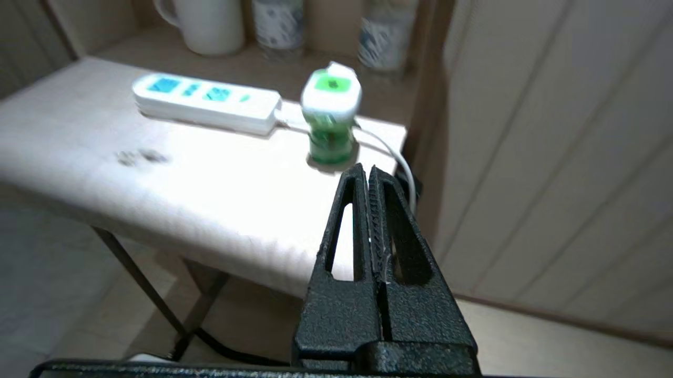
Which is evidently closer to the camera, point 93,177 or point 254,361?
point 93,177

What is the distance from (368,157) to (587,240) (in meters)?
0.570

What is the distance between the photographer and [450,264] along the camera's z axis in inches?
32.20

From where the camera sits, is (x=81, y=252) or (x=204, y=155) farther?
(x=81, y=252)

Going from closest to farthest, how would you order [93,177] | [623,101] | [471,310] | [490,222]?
[93,177], [623,101], [490,222], [471,310]

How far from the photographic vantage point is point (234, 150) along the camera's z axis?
0.345 metres

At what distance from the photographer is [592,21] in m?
0.423

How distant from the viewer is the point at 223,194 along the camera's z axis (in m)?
0.299

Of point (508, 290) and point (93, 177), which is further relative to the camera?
point (508, 290)

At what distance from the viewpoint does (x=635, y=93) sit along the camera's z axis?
1.527 ft

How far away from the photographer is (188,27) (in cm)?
47.3

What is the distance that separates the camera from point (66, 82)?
0.435 m

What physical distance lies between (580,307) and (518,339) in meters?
0.185

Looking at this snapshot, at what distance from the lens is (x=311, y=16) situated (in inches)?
19.31

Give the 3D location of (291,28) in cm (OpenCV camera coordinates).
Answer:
(-6.2, -21.6, 46.1)

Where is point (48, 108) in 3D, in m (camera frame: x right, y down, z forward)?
(-0.332, -0.091, 0.391)

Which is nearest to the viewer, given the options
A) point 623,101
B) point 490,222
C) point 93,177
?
point 93,177

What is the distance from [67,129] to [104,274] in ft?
2.703

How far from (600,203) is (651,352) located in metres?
0.617

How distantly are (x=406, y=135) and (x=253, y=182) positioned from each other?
183mm

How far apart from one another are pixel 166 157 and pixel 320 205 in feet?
0.537

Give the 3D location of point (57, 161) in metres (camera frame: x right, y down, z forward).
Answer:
(-0.268, -0.025, 0.326)

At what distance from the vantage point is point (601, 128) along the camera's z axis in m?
0.503
